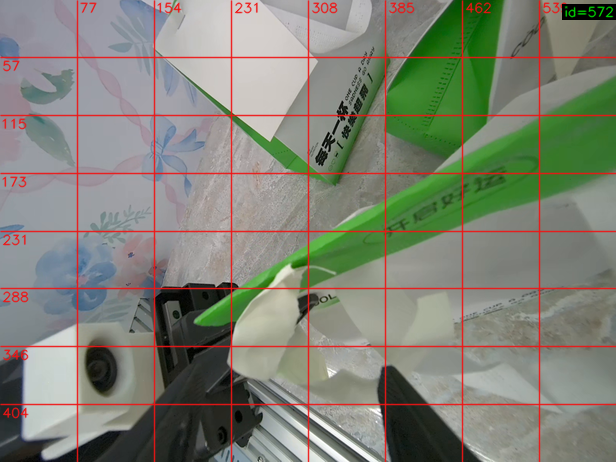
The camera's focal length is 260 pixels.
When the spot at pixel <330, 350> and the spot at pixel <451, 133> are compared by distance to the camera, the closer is the spot at pixel <451, 133>.
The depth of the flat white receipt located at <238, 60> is 9.6 inches.
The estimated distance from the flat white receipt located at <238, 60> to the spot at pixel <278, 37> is 1.7 inches.
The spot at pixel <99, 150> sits 19.2 inches from the camera.
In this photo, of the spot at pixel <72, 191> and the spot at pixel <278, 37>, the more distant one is the spot at pixel <72, 191>.
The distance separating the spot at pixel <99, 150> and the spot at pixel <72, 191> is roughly 3.5 inches.
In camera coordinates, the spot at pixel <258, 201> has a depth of 19.7 inches.
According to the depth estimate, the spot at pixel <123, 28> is 19.2 inches from the camera.
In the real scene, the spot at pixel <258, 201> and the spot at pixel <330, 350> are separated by 11.0 inches, point to point.
